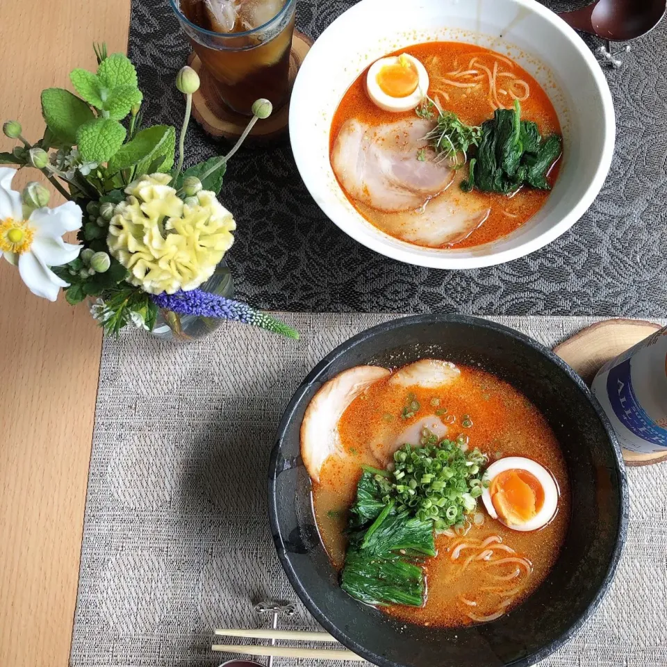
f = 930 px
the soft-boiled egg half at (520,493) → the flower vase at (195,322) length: 0.235 metres
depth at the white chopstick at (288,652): 0.584 metres
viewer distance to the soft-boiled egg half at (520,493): 0.589 metres
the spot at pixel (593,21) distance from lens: 0.660 metres
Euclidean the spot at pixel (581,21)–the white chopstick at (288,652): 0.474 metres
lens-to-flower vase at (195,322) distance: 0.607 metres
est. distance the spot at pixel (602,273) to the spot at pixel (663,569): 0.201 metres
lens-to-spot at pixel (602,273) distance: 0.647 metres
